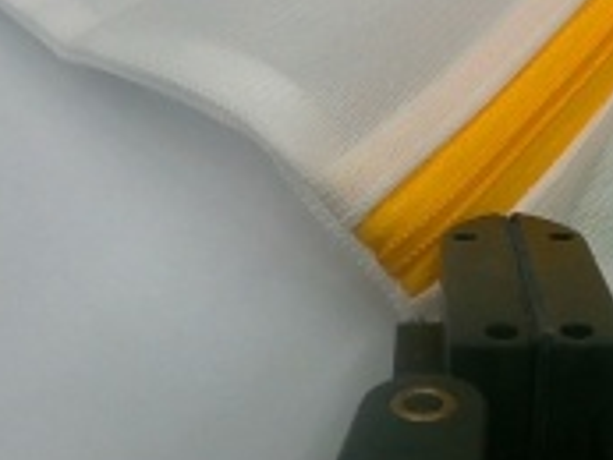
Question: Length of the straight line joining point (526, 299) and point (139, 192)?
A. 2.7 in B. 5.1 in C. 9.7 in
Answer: A. 2.7 in

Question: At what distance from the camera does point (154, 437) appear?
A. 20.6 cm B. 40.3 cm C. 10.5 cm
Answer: C. 10.5 cm

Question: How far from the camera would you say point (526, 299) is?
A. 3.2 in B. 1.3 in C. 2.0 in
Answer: A. 3.2 in

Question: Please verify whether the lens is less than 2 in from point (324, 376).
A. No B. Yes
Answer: A. No

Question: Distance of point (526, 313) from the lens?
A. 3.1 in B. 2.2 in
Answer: A. 3.1 in

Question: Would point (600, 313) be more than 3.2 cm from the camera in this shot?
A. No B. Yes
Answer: B. Yes

